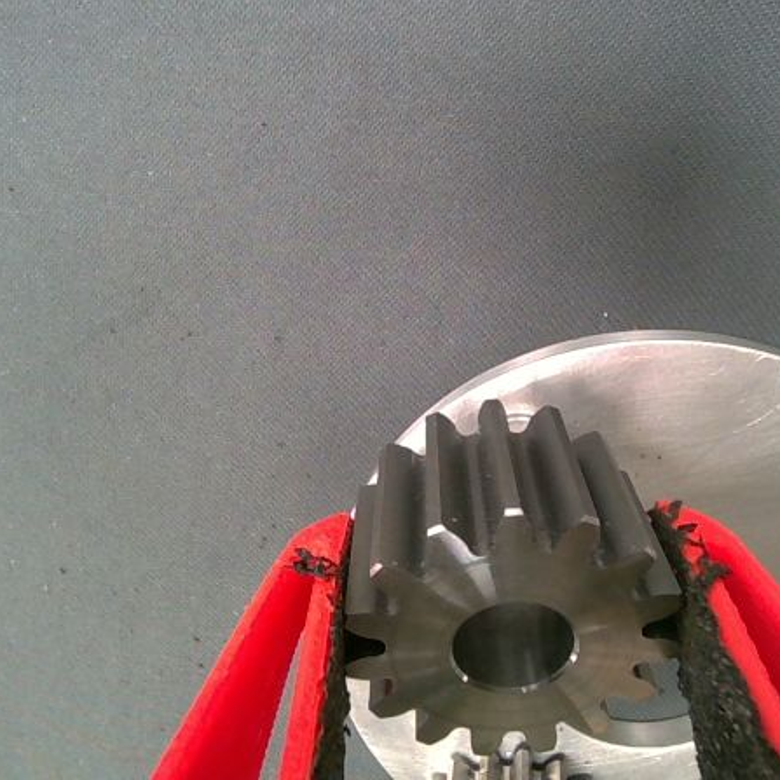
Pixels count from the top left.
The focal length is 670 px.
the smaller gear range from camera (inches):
3
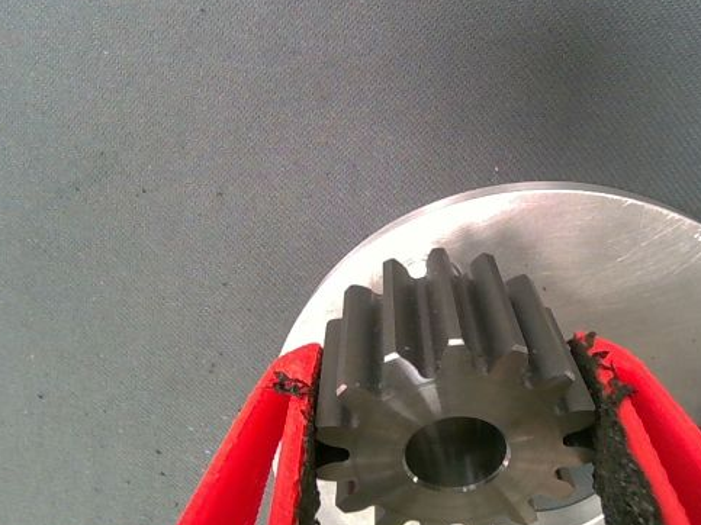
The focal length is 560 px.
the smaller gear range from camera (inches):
3
